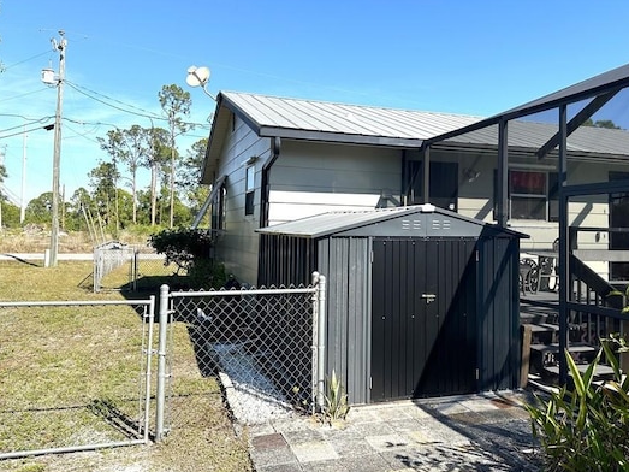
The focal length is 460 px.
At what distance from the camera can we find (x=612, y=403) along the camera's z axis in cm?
307

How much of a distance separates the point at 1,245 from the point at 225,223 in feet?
68.5

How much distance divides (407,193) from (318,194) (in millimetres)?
1494

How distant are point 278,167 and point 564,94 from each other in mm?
3934

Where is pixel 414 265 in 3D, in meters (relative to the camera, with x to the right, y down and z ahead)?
(1.04, 0.30, 4.79)

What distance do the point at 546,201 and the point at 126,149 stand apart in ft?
142

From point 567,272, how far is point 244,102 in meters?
6.09

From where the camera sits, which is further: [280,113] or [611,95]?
[280,113]

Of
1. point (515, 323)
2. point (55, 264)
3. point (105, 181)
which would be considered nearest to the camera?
point (515, 323)

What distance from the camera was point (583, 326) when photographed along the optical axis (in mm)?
5008

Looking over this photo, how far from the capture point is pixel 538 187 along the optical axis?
7481 mm

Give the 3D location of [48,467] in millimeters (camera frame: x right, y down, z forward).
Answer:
(-1837, 1599, 3367)

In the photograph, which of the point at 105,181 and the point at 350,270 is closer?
the point at 350,270

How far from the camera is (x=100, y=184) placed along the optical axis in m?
44.7

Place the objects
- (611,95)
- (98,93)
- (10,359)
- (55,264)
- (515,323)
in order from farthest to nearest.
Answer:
(98,93) > (55,264) > (10,359) > (515,323) > (611,95)

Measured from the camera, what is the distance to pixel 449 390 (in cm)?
489

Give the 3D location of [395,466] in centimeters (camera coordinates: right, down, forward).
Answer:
(58, 165, 338)

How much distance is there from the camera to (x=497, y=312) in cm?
504

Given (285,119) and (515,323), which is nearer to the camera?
(515,323)

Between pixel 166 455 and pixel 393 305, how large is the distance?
242cm

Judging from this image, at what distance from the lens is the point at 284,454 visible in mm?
3567

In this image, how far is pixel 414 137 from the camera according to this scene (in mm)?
7154

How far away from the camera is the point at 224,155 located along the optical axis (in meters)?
11.7
